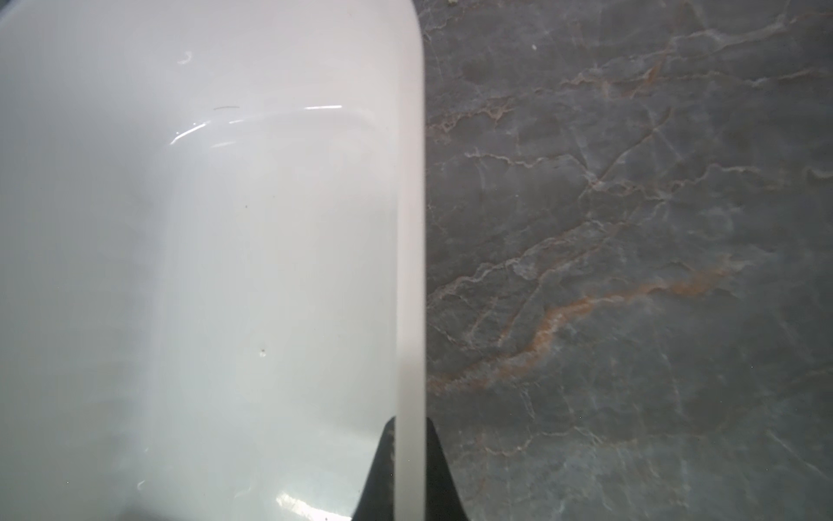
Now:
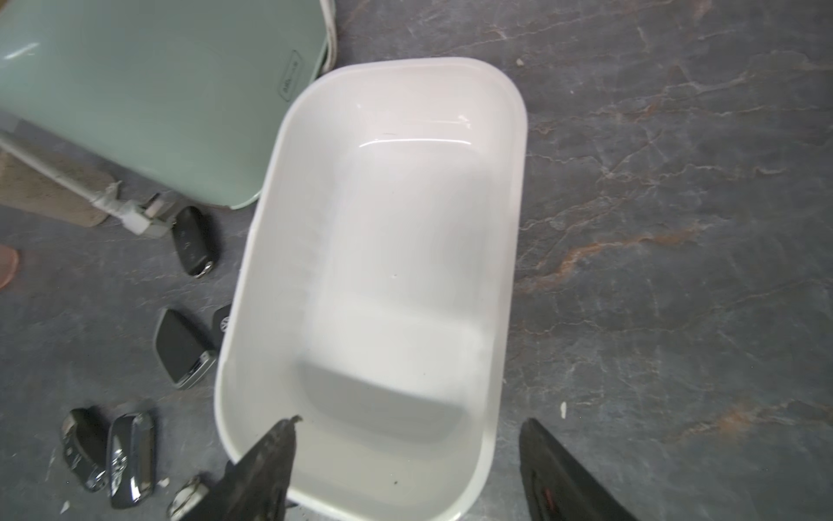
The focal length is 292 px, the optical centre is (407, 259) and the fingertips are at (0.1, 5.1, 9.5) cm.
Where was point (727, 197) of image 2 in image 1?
[770, 217]
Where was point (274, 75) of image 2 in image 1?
out of view
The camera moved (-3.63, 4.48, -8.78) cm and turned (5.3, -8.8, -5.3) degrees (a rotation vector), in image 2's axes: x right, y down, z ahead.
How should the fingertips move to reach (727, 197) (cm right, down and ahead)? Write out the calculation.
Same point in image 1: (770, 217)
Lens distortion: small
Without the rotation = (770, 217) rotated by (-5.3, 8.8, 5.3) degrees = (912, 282)
Shift in x = 912 - 727 = 185 px
Pixels from centre = 912 - 407 = 505 px
Depth = (focal length * move right - pixels from centre * move ahead) / shift = (292 * (-3.63) - 505 * (-8.78)) / 185 = (-1059.96 - (-4433.9)) / 185 = 3373.94 / 185 = 18.2 cm
Right of the camera ≈ 20.1 cm
Down from the camera ≈ -3.6 cm
From the fingertips = (right, down, depth) - fingertips = (20.1, -3.6, 18.2) - (0.1, 5.1, 9.5) = (20.0, -8.7, 8.7) cm
If I closed now, would that point be between the fingertips? no
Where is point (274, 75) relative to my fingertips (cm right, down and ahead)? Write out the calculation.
Same point in image 1: out of view, so can't triangulate
Depth by eye ≈ 23.3 cm
Right of the camera ≈ -10.6 cm
Down from the camera ≈ -13.7 cm
From the fingertips = (right, down, depth) - fingertips = (-10.6, -13.7, 23.3) - (0.1, 5.1, 9.5) = (-10.7, -18.8, 13.8) cm
If I closed now, would that point be between the fingertips? no
